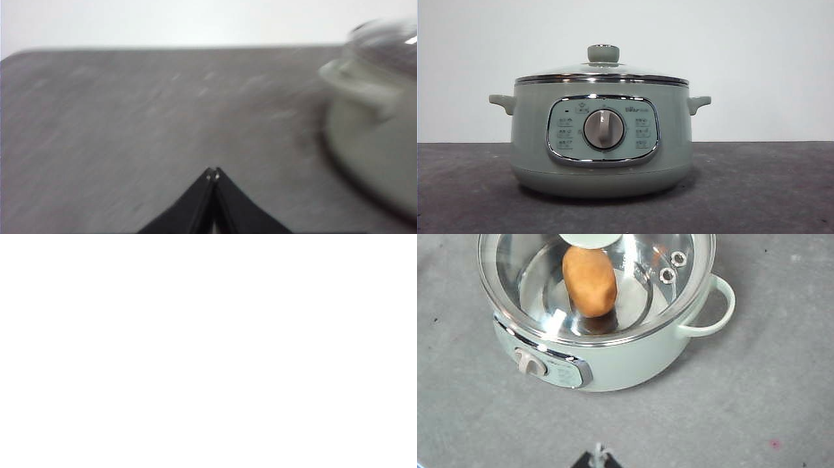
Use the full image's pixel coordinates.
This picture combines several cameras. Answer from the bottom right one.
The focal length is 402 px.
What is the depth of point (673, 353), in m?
0.443
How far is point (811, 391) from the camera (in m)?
0.486
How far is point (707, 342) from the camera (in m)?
0.516
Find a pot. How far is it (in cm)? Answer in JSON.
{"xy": [602, 361], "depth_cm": 39.8}
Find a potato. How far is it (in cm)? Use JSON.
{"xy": [589, 281], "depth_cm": 42.9}
